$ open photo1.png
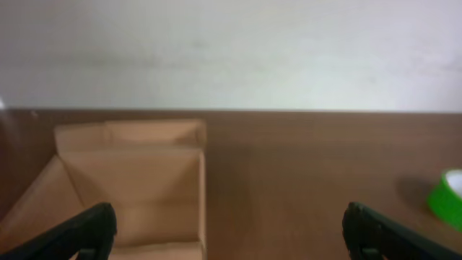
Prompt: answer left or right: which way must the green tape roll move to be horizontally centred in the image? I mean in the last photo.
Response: Left

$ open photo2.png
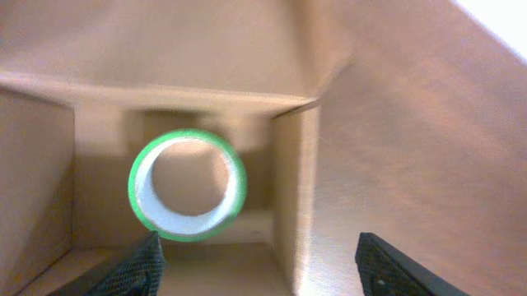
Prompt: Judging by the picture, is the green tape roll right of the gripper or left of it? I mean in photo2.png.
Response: Left

